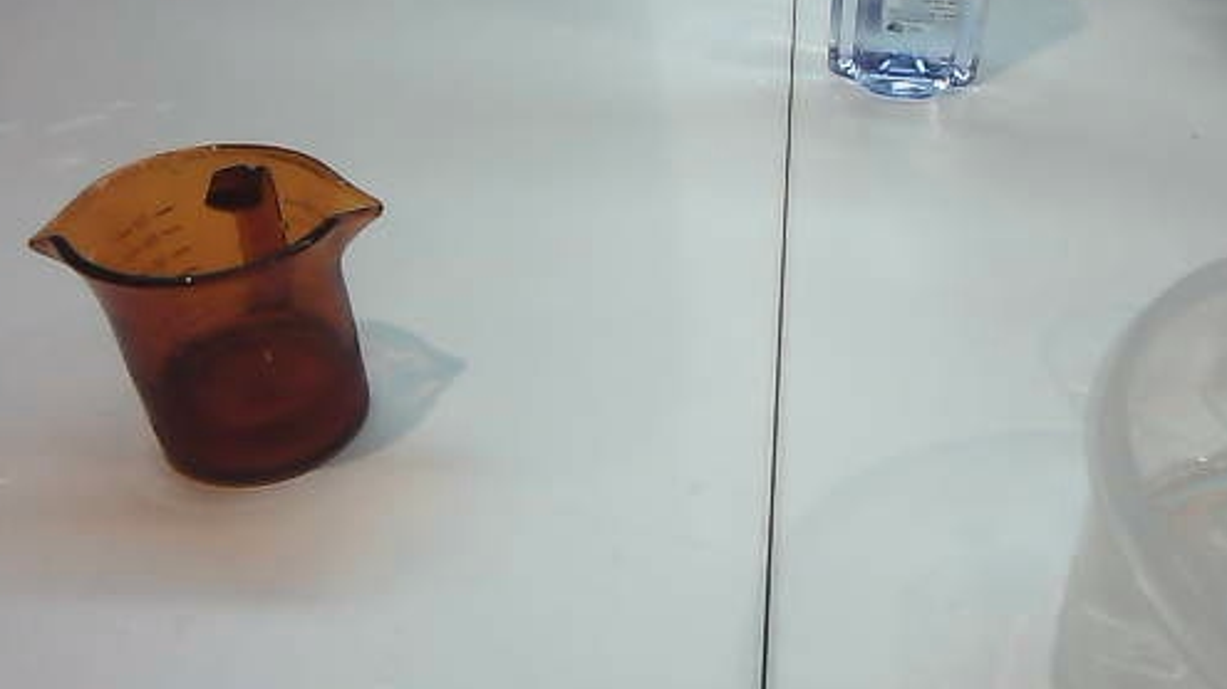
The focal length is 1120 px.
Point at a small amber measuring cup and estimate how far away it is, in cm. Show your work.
Position in the image: (209, 246)
Opposite edges: (161, 155), (344, 441)
Size in the image = sqrt((344 - 161)**2 + (441 - 155)**2) = 340 px
True size ~ 7.8 cm
Depth = focal length * true size / size in the image = 1120 * 7.8 / 340 = 25.7 cm
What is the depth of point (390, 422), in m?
0.29
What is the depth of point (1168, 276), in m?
0.35
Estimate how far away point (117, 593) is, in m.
0.24
